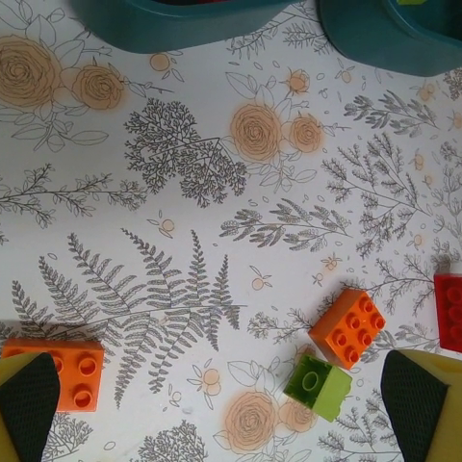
**Question:** From this photo, how wide is the green brick near [319, 384], in inches?
**Answer:** 1.4

**Question:** I want to know how far the separate orange lego near [345, 332] is from the camera. (in inches)
**Answer:** 10.1

**Question:** What depth does the camera see the green brick near [319, 384] at, in inches?
**Answer:** 9.4

